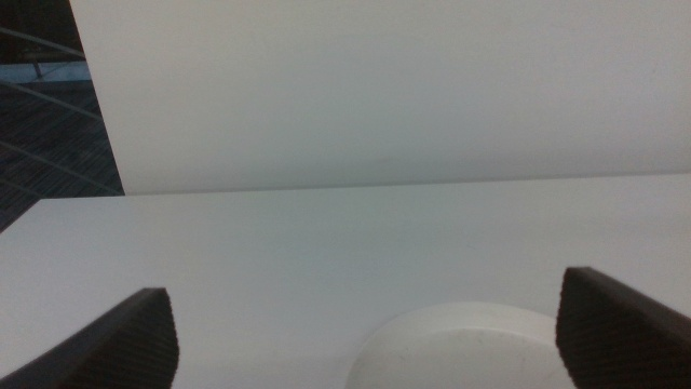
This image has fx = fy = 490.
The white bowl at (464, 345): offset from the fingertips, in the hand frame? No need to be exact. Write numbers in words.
Right by eighty-two millimetres, down by one hundred fifty-five millimetres, forward by one hundred ninety-one millimetres.
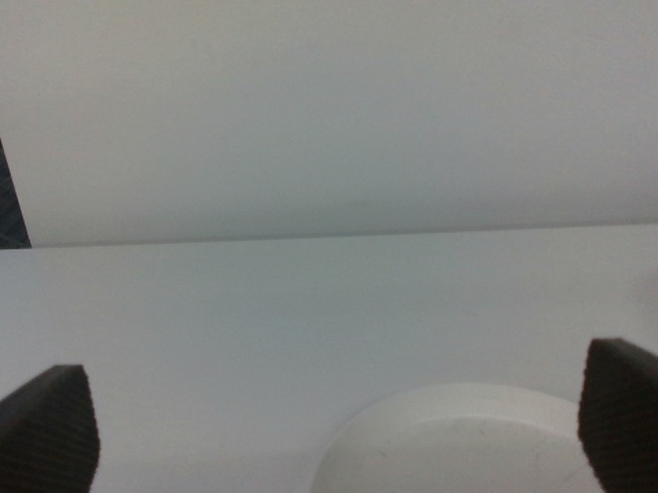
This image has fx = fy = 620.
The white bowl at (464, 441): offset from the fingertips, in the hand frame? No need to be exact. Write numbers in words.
Right by eighty-two millimetres, down by one hundred fifty-five millimetres, forward by one hundred eighty-six millimetres.
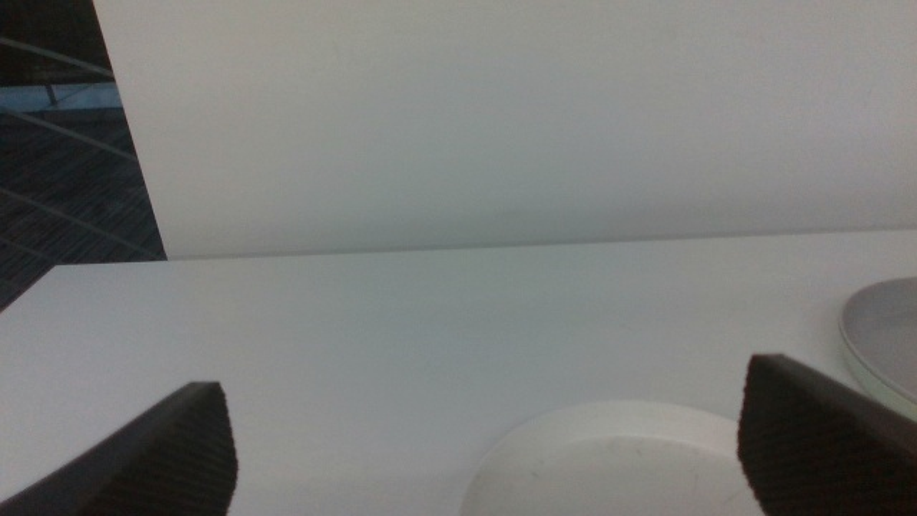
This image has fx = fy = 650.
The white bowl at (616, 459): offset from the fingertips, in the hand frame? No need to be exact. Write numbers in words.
Right by eighty-two millimetres, down by one hundred fifty-six millimetres, forward by one hundred ninety millimetres.
